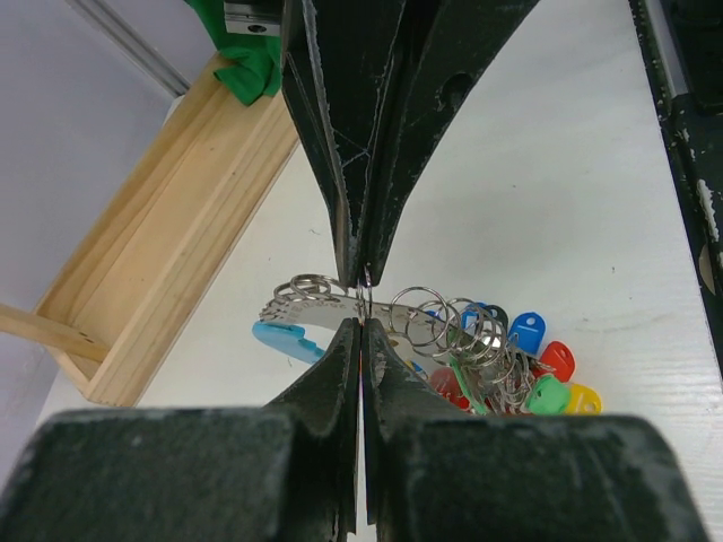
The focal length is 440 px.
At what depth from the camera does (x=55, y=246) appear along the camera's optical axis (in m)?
0.620

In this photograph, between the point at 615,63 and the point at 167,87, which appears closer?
the point at 615,63

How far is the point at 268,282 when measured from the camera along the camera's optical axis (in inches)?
17.75

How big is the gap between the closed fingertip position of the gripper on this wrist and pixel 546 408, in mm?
144

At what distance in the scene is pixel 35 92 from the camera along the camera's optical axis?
0.620 meters

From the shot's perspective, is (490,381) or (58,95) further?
(58,95)

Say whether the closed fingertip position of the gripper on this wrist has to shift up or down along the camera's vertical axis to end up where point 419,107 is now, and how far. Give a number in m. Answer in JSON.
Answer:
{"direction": "up", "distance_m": 0.058}

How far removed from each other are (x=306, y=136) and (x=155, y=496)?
5.49 inches

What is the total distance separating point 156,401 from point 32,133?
1.451 ft

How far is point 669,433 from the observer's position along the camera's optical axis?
24.0cm

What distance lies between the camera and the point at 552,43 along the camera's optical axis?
0.408m

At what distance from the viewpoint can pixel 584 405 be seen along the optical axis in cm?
25.4

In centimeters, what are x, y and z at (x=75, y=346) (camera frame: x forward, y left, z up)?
(49.4, 33.2, -8.6)

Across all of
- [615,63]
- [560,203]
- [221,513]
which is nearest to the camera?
[221,513]

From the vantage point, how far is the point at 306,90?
0.439 ft

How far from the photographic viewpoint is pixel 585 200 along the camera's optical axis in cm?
32.3

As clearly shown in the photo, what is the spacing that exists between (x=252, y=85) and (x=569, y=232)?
1.622 ft

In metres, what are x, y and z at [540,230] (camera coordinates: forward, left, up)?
(0.330, -0.129, 0.029)

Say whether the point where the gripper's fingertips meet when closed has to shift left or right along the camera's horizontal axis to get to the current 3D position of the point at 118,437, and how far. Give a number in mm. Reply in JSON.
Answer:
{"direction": "left", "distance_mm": 16}

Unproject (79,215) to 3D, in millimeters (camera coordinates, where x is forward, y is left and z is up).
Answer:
(654, 433, 83)

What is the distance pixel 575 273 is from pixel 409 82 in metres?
0.247

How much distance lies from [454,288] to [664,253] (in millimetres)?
141

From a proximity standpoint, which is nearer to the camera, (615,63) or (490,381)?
(490,381)

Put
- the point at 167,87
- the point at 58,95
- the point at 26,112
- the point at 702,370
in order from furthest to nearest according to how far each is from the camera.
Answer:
the point at 167,87, the point at 58,95, the point at 26,112, the point at 702,370

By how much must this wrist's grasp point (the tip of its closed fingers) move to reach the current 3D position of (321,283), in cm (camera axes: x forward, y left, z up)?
(2.0, 1.6, 1.4)

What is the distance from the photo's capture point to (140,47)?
755mm

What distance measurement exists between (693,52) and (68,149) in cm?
76.3
